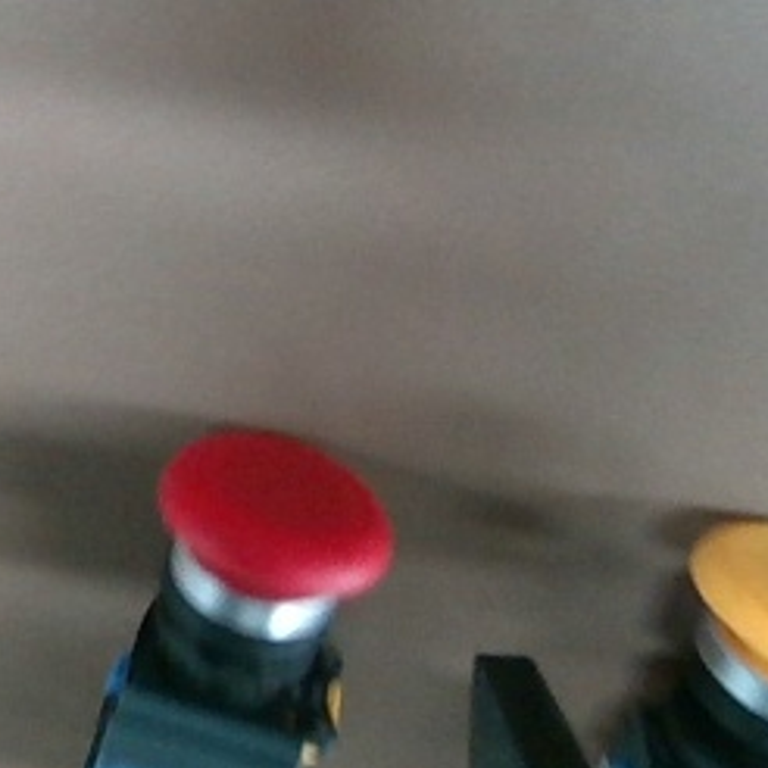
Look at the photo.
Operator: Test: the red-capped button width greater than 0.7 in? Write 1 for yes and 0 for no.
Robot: 1
